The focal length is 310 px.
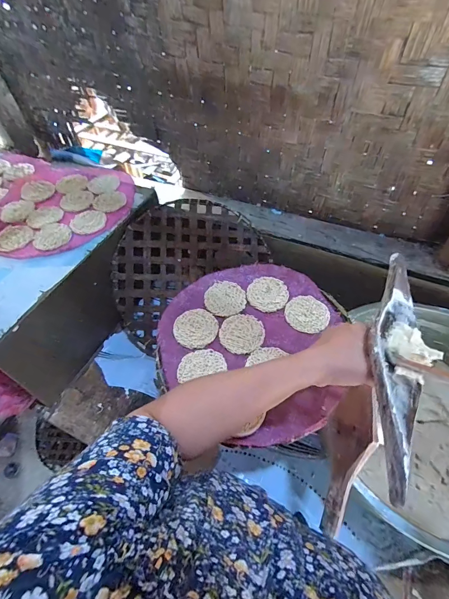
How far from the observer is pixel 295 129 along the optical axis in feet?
2.478

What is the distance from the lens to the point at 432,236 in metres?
0.833

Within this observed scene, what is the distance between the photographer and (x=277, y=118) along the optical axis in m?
0.751

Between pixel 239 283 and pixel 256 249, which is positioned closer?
pixel 239 283

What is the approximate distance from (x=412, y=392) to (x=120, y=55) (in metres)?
1.002

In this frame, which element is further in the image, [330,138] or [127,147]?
[127,147]

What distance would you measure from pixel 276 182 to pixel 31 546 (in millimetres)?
890

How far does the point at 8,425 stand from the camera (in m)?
1.380

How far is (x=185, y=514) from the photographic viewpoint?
0.832 ft

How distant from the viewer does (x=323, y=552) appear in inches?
11.92

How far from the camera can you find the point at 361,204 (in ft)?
2.749

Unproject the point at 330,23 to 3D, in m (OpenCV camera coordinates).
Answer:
(0.193, -0.505, 0.575)

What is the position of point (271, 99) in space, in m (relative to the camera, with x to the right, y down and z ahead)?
(0.109, -0.460, 0.724)

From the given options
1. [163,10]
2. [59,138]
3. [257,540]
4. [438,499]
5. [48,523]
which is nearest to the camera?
[48,523]

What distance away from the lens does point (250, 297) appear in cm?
60.8

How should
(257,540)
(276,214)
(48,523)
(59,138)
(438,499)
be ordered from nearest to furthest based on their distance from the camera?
(48,523) → (257,540) → (438,499) → (276,214) → (59,138)

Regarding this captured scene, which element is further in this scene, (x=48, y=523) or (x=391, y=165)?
(x=391, y=165)

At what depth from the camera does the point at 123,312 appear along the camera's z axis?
0.745m

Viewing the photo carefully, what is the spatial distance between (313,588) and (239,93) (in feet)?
2.868

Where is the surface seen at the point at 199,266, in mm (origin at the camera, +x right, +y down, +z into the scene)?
(-61, -80, 769)

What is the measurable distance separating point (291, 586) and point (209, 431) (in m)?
0.147

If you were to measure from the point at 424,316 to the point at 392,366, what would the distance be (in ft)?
1.494

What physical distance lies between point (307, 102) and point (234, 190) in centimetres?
32.9
